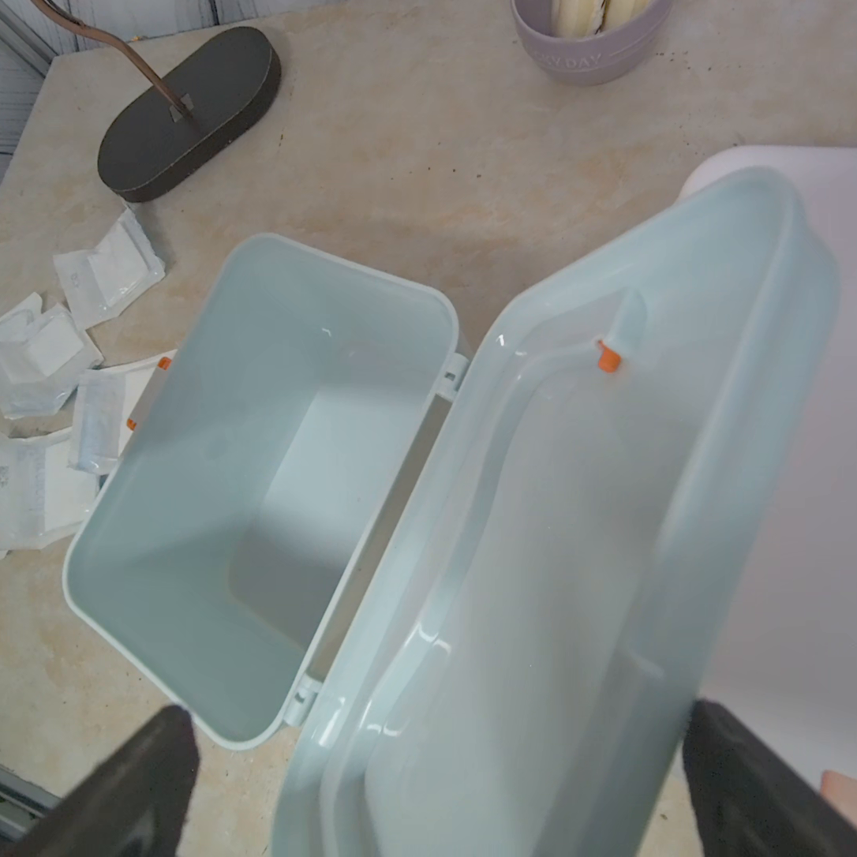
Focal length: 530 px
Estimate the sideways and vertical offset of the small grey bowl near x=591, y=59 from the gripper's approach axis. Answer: Right: 10.0 cm, then up: 12.6 cm
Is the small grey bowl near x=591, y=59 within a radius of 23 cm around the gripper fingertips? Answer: Nope
